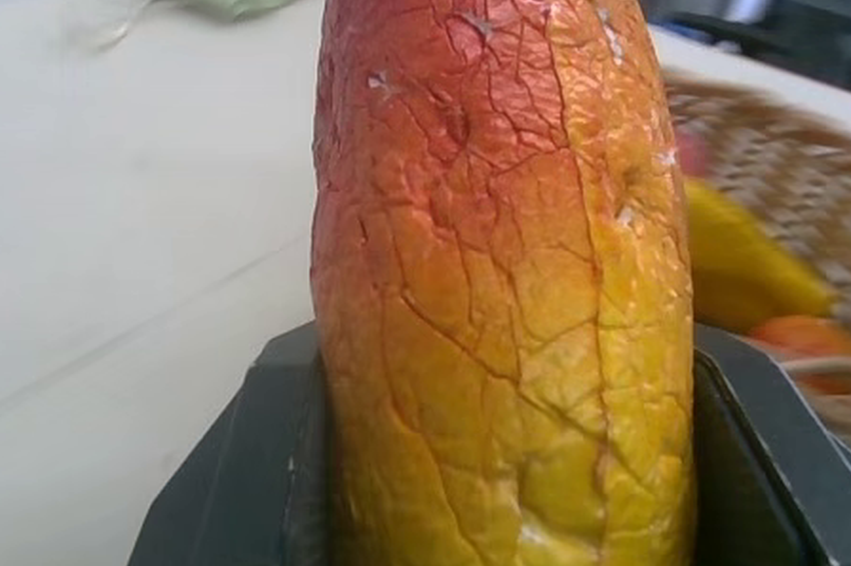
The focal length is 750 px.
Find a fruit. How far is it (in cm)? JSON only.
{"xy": [506, 282], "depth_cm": 6.4}
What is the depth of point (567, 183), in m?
0.067
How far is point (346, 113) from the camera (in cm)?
8.0
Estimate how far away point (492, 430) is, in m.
0.062
